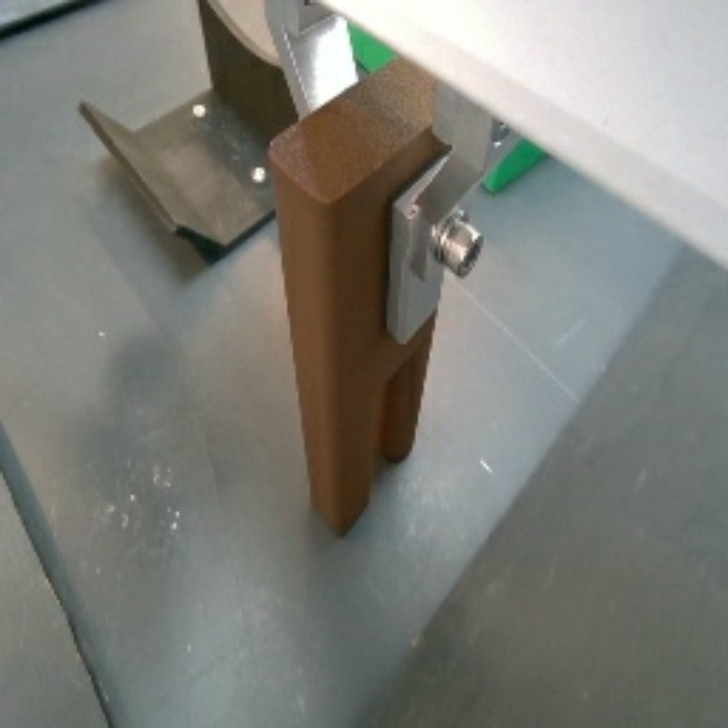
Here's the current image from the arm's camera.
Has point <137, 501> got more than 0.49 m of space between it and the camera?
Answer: No
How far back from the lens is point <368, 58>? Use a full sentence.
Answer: From the viewpoint of this photo, point <368, 58> is 0.387 m away.
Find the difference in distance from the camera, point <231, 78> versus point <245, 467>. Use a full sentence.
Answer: From the viewpoint, point <231, 78> is farther than point <245, 467> by approximately 0.099 m.
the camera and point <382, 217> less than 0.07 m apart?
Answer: No
